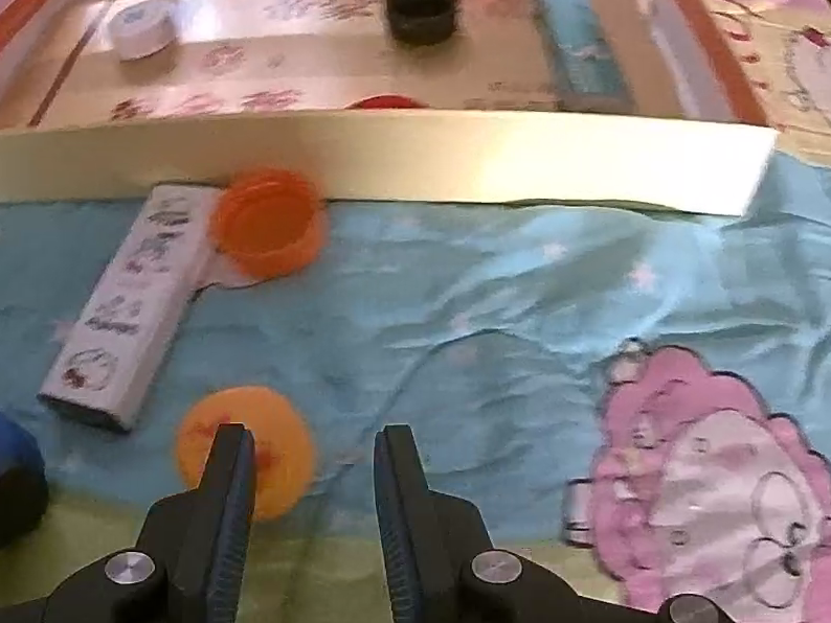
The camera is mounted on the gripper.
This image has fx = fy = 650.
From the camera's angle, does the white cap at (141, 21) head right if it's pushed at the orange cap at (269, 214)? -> yes
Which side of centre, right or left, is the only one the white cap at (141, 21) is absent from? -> right
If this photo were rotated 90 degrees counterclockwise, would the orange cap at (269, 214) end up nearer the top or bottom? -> bottom
